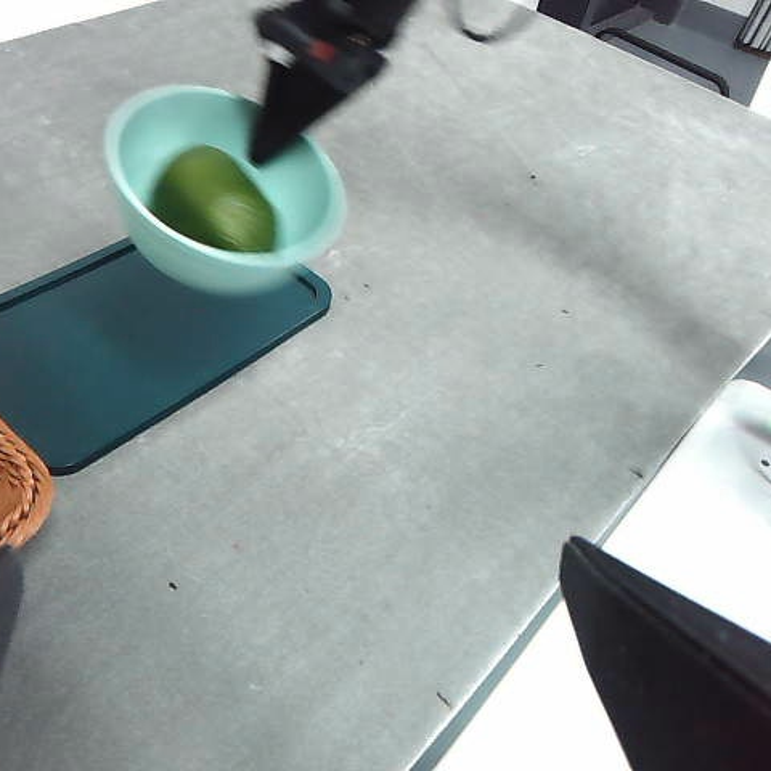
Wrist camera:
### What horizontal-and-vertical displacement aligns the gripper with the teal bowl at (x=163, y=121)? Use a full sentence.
The sideways and vertical offset from the gripper's axis to the teal bowl is 3.4 in left and 2.6 in up.

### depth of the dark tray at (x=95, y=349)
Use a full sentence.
Relative to the camera, the dark tray sits at a depth of 20.4 in.

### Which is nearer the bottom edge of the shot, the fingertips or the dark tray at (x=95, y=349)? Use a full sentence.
The fingertips are nearer the bottom of the shot than the dark tray at (x=95, y=349).

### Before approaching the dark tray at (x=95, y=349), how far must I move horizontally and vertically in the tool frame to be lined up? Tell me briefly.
Move 5.6 in left and 3.4 in down.

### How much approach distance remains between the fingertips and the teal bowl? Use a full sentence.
The along-axis distance from the fingertips to the teal bowl works out to 15.7 in.

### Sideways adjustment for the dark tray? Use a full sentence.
The left-right offset of the dark tray with respect to the end effector is 5.6 in left.

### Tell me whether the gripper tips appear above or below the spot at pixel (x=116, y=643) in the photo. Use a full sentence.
The gripper tips appear above the spot at pixel (x=116, y=643) in the photo.

